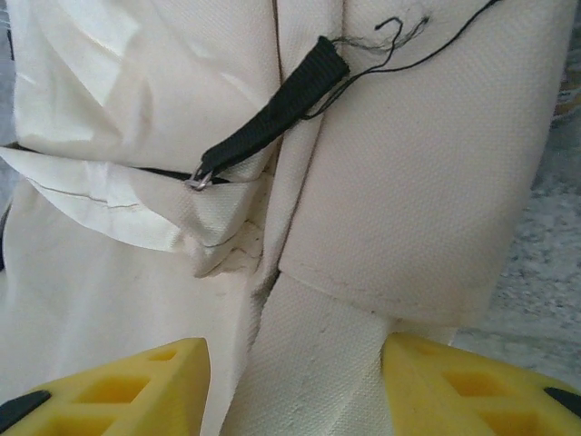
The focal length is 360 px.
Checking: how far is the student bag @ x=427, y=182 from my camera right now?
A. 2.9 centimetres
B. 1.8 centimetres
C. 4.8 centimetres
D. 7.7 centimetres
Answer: D
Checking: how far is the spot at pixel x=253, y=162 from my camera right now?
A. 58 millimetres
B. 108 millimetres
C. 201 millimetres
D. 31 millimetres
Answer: B
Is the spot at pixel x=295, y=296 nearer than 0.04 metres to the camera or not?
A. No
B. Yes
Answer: A
